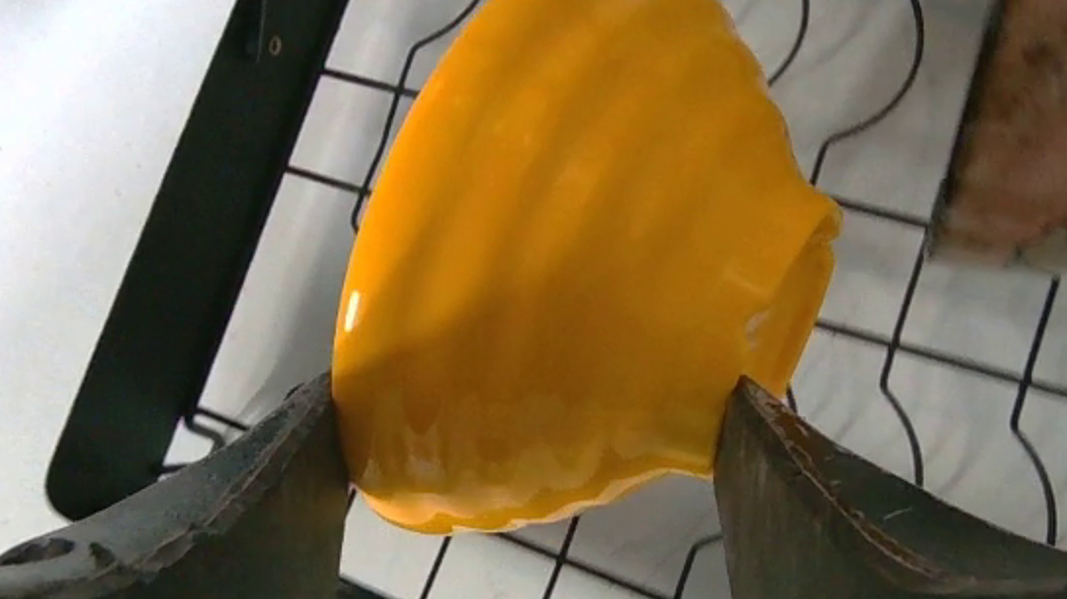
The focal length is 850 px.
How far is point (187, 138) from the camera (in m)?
0.256
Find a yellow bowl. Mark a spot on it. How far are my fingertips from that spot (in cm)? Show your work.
Where the fingertips would meet: at (533, 391), depth ≈ 14.9 cm
Yellow bowl: at (590, 270), depth ≈ 12.4 cm
Forward = object depth - fingertip depth = 12.4 - 14.9 = -2.5 cm
Right of the fingertips ≈ 0.8 cm
Down from the fingertips ≈ -2.1 cm
Distance = √(forward² + right² + down²) = √((-2.5)² + 0.8² + (-2.1)²) = 3.4 cm
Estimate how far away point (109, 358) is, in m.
0.253
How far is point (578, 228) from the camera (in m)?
0.122
